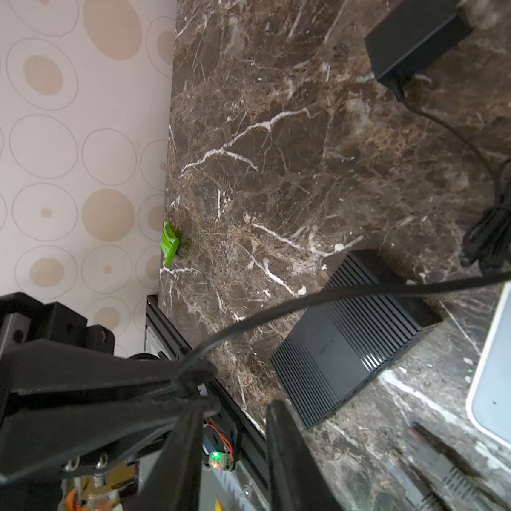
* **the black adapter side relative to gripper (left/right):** right
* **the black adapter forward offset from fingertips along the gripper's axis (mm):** 144
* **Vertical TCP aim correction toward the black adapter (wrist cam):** up
